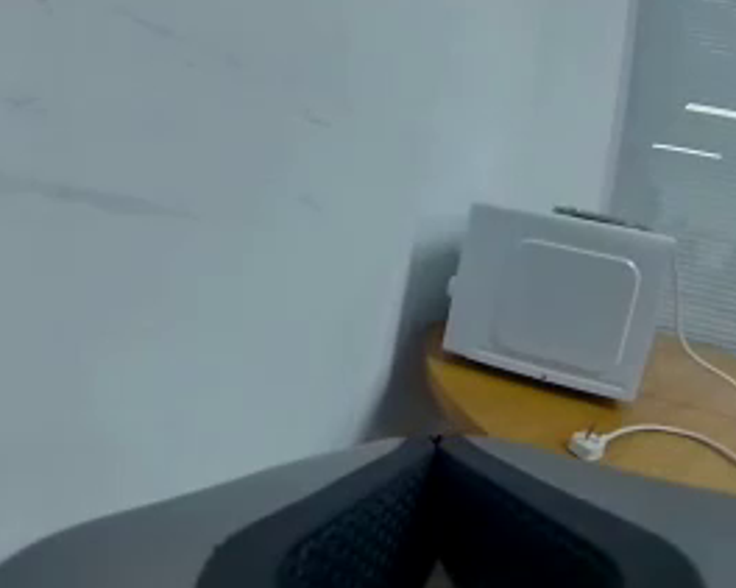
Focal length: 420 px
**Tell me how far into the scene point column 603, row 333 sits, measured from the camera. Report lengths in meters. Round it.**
0.51 m.

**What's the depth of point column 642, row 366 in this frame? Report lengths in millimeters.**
492 mm.

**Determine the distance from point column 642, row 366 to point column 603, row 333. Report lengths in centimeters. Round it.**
7 cm.

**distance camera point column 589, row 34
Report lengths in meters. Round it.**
1.00 m.

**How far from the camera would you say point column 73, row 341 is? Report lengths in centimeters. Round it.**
24 cm.

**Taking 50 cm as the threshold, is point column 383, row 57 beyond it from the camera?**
Nope.

